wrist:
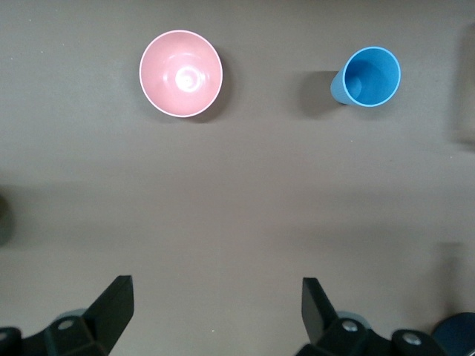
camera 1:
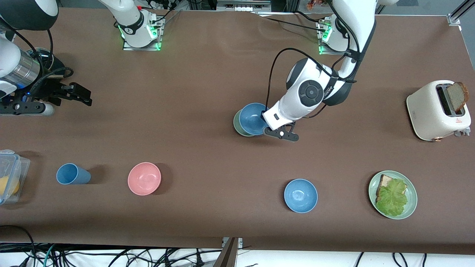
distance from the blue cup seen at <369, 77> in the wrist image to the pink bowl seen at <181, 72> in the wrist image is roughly thirty-two centimetres
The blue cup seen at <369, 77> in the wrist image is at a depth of forty-eight centimetres.
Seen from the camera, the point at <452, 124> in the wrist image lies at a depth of fifty-two centimetres.
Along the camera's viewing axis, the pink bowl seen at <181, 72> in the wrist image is fifty-one centimetres out.
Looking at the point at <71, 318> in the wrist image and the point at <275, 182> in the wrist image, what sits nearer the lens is the point at <71, 318> in the wrist image.
